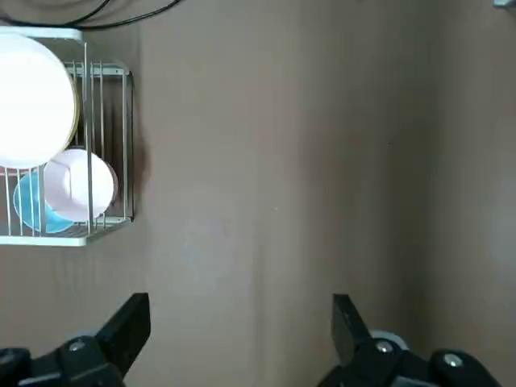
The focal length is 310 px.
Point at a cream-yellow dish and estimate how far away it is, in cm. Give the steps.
Pixel: (33, 100)
Opposite edges: (39, 43), (39, 165)
Size in the image = 165 - 43 = 122 px
Real size ≈ 17.0 cm
Depth = focal length × real size / size in the image = 310 × 17.0 / 122 = 43.2 cm
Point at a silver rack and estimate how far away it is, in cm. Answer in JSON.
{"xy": [110, 230], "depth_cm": 56.2}
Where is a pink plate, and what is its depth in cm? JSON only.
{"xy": [78, 186], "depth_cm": 54.4}
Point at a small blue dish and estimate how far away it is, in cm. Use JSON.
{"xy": [27, 191], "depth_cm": 55.8}
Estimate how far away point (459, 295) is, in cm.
64.7
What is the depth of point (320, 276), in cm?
64.3
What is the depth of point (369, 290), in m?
0.65
